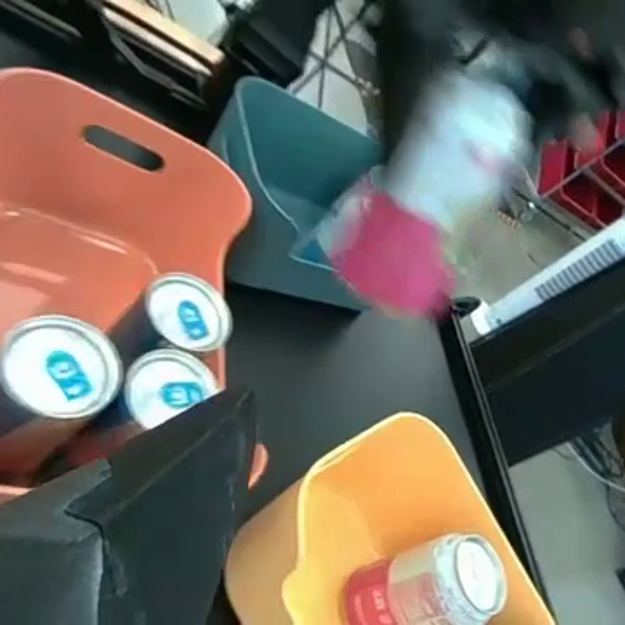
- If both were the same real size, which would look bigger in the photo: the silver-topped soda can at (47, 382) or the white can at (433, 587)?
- The silver-topped soda can.
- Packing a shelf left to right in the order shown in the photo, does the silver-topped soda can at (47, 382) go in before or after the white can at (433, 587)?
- Before.
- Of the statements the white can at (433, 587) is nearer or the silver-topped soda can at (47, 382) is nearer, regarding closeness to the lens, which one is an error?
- The white can is nearer.
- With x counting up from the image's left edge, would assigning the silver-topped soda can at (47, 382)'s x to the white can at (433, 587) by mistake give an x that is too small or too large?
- Too small.
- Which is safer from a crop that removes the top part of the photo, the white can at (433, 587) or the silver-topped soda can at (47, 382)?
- The white can.
